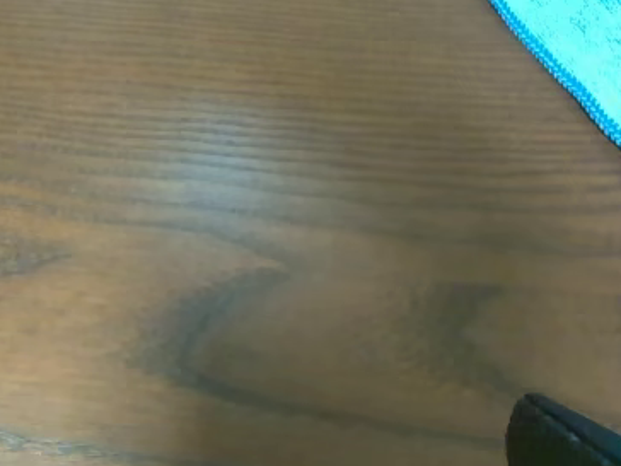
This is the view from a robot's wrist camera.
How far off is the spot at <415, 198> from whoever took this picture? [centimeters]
22.2
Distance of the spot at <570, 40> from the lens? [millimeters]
267
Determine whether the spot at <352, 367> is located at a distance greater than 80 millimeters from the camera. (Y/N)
Y
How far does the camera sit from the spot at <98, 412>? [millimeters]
169
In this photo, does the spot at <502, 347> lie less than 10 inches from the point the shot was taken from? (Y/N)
Y
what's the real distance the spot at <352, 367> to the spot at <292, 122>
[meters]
0.100
